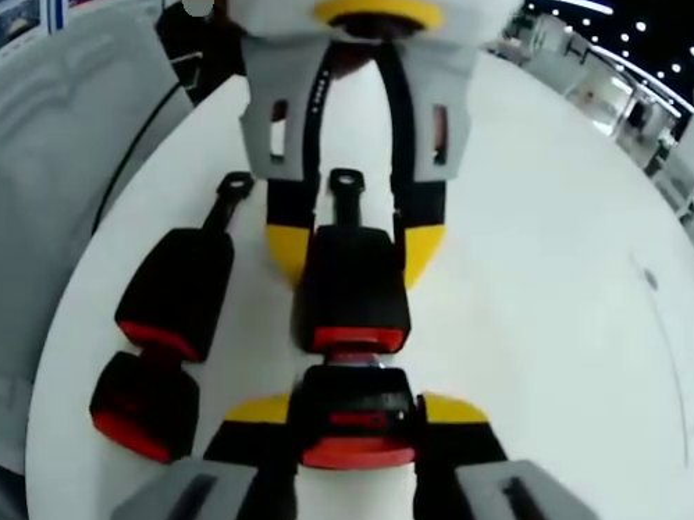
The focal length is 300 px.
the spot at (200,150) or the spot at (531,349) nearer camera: the spot at (531,349)
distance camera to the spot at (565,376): 14.9 centimeters
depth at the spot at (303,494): 10.1 centimeters
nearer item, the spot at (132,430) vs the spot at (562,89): the spot at (132,430)
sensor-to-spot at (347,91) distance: 38.4 centimeters
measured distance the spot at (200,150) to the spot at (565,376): 36.2 centimeters
